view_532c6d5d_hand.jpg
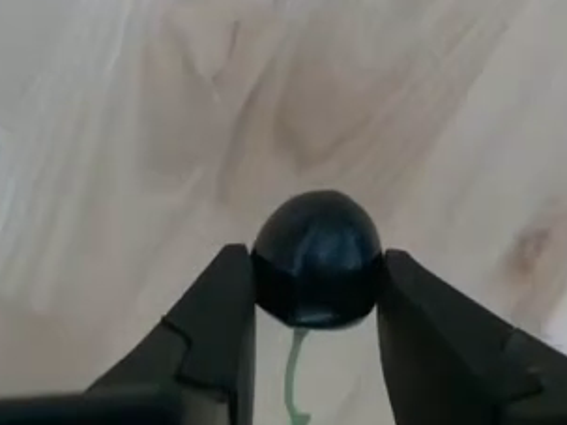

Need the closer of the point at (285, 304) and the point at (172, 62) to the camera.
the point at (285, 304)

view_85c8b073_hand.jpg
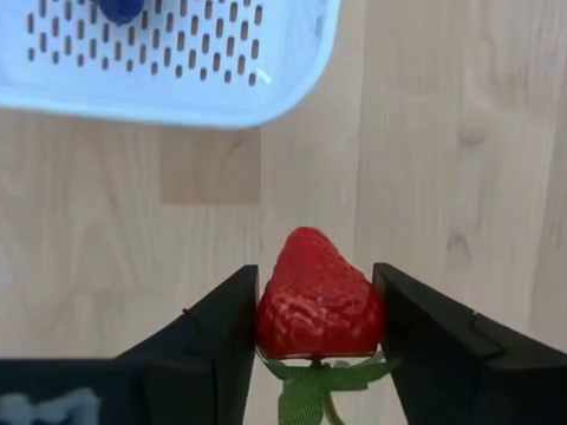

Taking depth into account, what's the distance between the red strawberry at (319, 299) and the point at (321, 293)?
0.2 centimeters

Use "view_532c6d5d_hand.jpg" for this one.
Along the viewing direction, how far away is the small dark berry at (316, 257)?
9.0 centimeters

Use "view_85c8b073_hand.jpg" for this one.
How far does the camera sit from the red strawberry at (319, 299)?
9.1 centimeters

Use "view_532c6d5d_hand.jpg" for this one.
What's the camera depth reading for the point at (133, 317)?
15.4 centimeters

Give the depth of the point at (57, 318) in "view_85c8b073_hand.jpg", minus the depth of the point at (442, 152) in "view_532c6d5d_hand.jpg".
4.5 centimeters

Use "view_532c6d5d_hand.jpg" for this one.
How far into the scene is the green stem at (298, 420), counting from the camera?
16.7 centimeters

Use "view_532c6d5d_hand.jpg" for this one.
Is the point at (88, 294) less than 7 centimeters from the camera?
no

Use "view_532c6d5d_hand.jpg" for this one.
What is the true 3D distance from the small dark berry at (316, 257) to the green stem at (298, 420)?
9.1 centimeters

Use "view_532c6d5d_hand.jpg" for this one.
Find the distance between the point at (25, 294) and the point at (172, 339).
9.2 centimeters

